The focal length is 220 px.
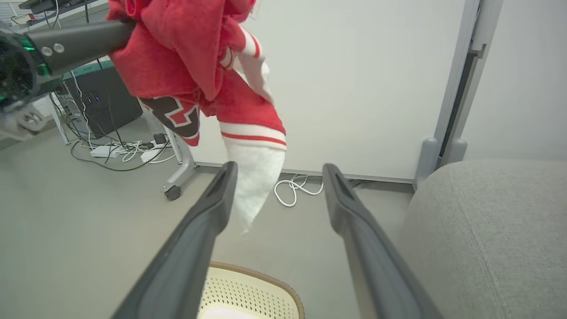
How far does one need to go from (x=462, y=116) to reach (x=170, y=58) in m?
0.732

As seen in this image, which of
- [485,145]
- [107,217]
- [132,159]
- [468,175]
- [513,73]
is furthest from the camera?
[132,159]

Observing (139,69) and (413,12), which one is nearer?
(139,69)

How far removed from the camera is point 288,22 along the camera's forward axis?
1.947 feet

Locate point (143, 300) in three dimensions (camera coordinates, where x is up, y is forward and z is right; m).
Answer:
(-0.032, 0.048, -0.031)

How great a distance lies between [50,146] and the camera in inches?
65.07

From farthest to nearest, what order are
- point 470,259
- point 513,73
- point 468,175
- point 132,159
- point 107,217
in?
point 132,159 → point 107,217 → point 513,73 → point 468,175 → point 470,259

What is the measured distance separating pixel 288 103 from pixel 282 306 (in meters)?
0.566

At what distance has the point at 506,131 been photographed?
567 mm

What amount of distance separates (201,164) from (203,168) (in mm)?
100

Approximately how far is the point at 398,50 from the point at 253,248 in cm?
70.1

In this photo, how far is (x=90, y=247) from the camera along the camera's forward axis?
749mm

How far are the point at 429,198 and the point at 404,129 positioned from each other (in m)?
0.346

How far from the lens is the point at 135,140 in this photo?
1.583 meters

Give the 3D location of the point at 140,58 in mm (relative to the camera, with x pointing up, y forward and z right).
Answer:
(60, 129, -85)

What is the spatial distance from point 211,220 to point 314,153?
2.451 ft

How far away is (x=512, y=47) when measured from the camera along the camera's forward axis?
0.468 metres

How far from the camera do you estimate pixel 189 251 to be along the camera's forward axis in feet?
0.200

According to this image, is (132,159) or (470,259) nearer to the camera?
(470,259)

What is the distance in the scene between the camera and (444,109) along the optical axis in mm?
594

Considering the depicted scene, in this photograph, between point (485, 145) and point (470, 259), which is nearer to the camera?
point (470, 259)

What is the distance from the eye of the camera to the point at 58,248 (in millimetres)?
758

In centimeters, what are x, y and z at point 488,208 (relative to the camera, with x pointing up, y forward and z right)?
(-6.7, 27.9, 28.0)
